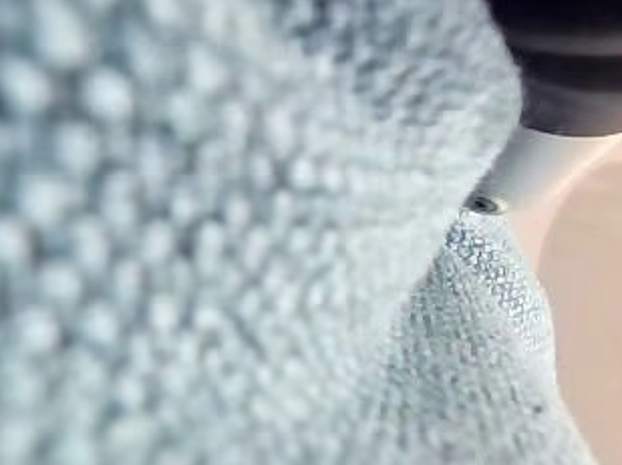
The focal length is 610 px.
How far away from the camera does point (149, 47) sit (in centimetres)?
5.4

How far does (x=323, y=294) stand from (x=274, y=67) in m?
0.029

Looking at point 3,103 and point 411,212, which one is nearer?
point 3,103

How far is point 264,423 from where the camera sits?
0.071 metres

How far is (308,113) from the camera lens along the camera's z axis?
6.7cm

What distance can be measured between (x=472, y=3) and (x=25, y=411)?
0.215ft

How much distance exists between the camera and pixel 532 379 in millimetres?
103

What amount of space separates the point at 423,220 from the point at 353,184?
17 millimetres

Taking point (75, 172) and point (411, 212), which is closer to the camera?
point (75, 172)

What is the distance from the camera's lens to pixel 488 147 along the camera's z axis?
93mm

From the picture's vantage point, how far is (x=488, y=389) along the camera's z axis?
0.326 ft

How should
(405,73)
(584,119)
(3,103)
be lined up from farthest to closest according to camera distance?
(584,119), (405,73), (3,103)

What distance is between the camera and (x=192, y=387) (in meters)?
0.064

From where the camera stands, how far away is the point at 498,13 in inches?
3.08

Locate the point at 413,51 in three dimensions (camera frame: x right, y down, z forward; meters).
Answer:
(0.012, -0.021, 0.071)

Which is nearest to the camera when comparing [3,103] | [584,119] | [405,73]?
[3,103]

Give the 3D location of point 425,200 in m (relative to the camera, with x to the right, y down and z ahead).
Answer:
(0.015, -0.005, 0.087)

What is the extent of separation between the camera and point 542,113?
10.3 cm

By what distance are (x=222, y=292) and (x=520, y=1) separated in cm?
5.0

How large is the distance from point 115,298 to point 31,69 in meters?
0.023

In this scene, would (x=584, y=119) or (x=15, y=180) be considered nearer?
(x=15, y=180)

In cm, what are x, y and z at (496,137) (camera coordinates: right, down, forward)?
(2.7, -1.4, 9.5)

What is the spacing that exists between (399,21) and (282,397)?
4.5 cm
